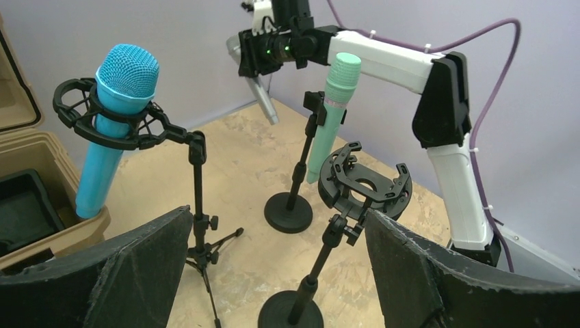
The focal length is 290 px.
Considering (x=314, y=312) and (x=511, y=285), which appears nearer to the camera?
(x=511, y=285)

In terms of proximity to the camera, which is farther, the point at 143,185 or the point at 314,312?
the point at 143,185

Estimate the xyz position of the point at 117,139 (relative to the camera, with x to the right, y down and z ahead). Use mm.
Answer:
(-166, -25, 273)

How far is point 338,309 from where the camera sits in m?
0.525

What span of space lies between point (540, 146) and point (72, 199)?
928 millimetres

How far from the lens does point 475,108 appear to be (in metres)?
0.691

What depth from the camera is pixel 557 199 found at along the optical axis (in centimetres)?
66.5

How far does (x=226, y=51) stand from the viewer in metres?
0.810

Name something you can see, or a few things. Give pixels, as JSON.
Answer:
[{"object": "silver microphone", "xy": [263, 102]}]

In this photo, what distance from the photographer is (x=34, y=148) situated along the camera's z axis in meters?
0.461

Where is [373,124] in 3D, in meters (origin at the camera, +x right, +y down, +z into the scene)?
(0.235, -0.124, 0.871)

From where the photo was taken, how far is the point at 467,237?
489mm

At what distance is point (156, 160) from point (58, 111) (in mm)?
484

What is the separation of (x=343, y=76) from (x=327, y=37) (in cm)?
12.5

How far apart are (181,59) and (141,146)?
50.9 cm

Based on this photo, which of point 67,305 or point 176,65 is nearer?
point 67,305

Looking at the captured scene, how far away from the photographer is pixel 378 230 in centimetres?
12.3

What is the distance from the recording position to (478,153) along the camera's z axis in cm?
73.0
